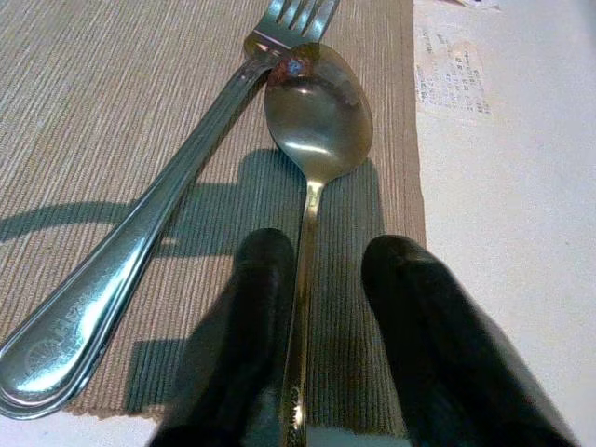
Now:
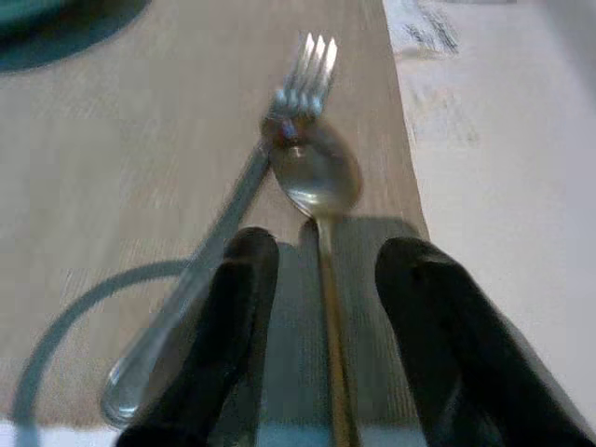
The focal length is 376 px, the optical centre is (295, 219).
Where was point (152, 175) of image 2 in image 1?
[95, 84]
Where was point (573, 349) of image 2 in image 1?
[550, 359]
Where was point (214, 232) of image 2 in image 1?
[170, 172]
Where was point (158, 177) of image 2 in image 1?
[104, 88]
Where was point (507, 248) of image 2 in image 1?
[501, 239]
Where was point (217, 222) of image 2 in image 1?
[175, 159]
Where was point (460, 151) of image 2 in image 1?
[468, 120]
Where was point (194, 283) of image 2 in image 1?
[136, 235]
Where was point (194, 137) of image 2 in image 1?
[157, 43]
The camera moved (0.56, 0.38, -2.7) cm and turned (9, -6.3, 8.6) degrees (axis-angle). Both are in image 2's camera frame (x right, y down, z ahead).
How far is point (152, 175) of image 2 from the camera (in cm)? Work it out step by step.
In image 1: (95, 84)
Lens distortion: small
Without the rotation = (95, 84) rotated by (-9, 6.3, -8.6) degrees = (139, 178)
Shift in x = 139 - 152 = -13 px
Pixels from centre = 139 - 295 = -156 px
Depth = (focal length · move right - pixels from centre · move ahead) / shift = (376 · 0.56 - (-156) · (-2.7)) / (-13) = (210.56 - 421.2) / (-13) = -210.64 / (-13) = 16.2 cm
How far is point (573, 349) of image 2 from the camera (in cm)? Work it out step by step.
In image 1: (550, 359)
Lens distortion: small
Without the rotation = (550, 359) rotated by (-9, 6.3, -8.6) degrees = (664, 397)
Shift in x = 664 - 573 = 91 px
Pixels from centre = 664 - 295 = 369 px
Depth = (focal length · move right - pixels from centre · move ahead) / shift = (376 · 0.56 - 369 · (-2.7)) / 91 = (210.56 - (-996.3)) / 91 = 1206.86 / 91 = 13.3 cm
